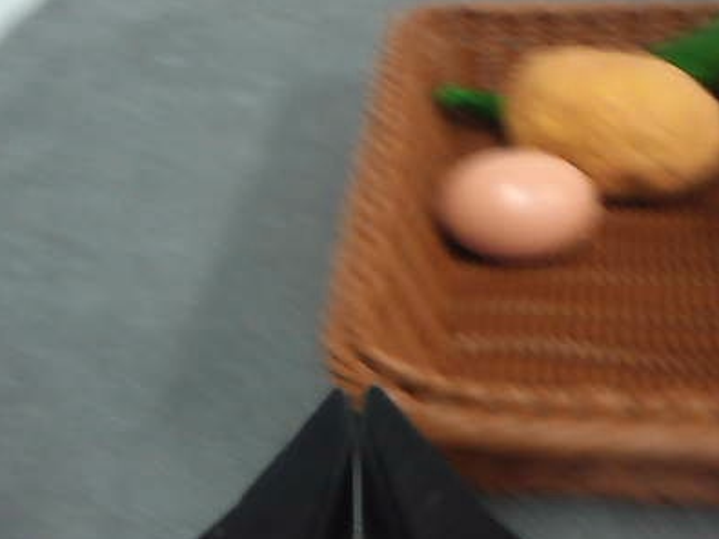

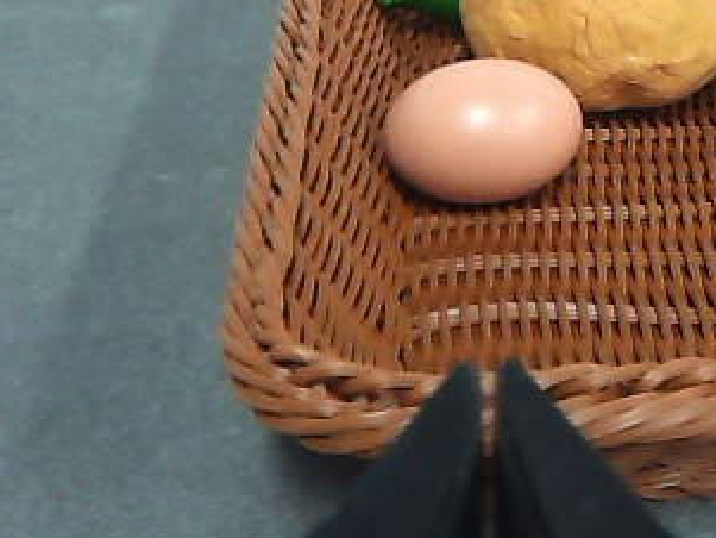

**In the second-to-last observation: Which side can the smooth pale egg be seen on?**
right

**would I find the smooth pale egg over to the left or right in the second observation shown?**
right

